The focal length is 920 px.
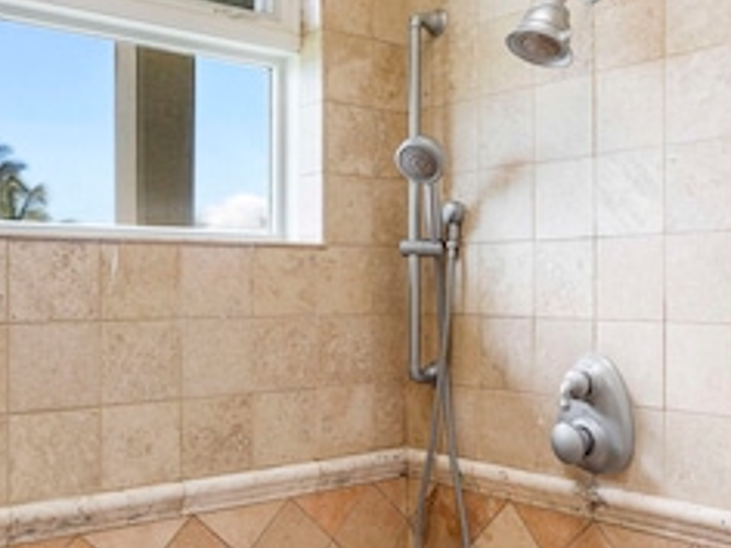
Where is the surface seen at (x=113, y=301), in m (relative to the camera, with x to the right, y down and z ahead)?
(-0.43, 0.05, 1.65)

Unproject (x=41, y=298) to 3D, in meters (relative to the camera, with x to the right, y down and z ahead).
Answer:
(-0.53, 0.04, 1.58)

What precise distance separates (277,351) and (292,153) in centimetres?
44

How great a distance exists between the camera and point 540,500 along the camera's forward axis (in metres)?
1.70

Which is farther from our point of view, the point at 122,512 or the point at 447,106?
the point at 447,106

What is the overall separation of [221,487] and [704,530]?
0.87 meters

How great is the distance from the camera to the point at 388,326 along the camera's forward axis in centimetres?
200

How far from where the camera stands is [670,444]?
1495 mm

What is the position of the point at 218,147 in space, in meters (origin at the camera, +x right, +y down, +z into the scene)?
(-0.30, -0.26, 1.94)

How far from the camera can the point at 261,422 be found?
1807 millimetres

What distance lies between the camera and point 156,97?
186 cm

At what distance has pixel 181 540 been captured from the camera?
1.69 m

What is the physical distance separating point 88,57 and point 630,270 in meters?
1.08

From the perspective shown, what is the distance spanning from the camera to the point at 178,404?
1.71 meters

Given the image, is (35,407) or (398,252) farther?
(398,252)

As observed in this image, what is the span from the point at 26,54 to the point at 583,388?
116cm

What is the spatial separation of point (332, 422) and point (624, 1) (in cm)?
99

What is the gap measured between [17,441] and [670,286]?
43.7 inches

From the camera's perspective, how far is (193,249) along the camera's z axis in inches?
68.3

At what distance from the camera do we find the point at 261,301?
182cm
